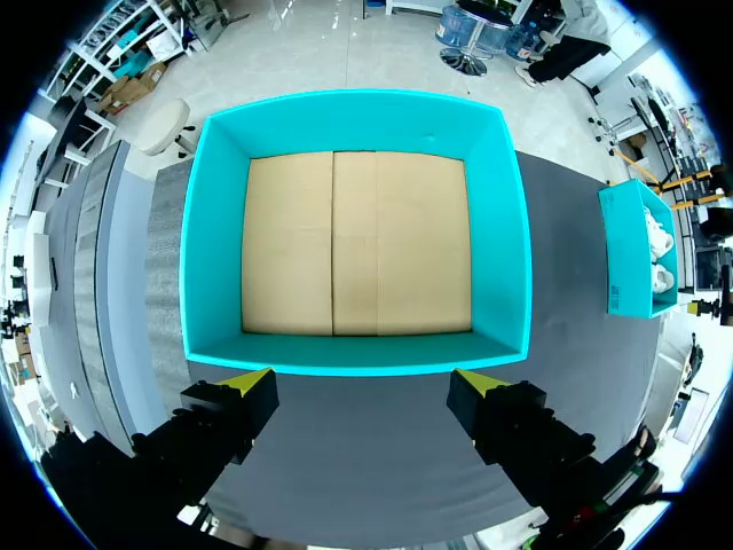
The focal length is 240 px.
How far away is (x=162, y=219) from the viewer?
345mm

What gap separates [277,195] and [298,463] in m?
0.470

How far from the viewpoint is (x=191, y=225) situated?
0.214 meters

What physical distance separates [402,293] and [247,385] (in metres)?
0.279

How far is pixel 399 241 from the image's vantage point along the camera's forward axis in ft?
1.122

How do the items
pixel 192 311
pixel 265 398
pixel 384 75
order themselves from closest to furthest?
pixel 265 398 < pixel 192 311 < pixel 384 75

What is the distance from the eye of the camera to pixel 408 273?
0.341 m

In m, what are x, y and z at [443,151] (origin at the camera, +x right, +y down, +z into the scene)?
(0.125, -0.203, 0.328)

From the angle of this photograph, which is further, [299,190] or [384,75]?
[384,75]

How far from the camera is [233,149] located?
278mm

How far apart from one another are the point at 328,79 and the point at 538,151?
57.02 inches

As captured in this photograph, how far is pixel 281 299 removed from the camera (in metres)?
0.339

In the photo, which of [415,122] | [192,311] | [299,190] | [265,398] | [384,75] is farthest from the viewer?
[384,75]

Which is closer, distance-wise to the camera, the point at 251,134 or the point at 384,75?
the point at 251,134

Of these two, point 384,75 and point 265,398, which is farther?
point 384,75

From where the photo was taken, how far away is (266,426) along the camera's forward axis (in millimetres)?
344

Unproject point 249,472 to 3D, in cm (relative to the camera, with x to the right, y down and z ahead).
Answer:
(-24.1, 40.0, 34.3)

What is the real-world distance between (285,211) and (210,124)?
0.176 meters

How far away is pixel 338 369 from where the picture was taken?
0.679 feet

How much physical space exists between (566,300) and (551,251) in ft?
0.339

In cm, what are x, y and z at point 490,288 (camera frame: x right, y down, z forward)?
(16.5, 0.9, 28.6)

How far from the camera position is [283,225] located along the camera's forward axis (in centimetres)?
33.9

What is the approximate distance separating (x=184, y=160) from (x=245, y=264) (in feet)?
0.930
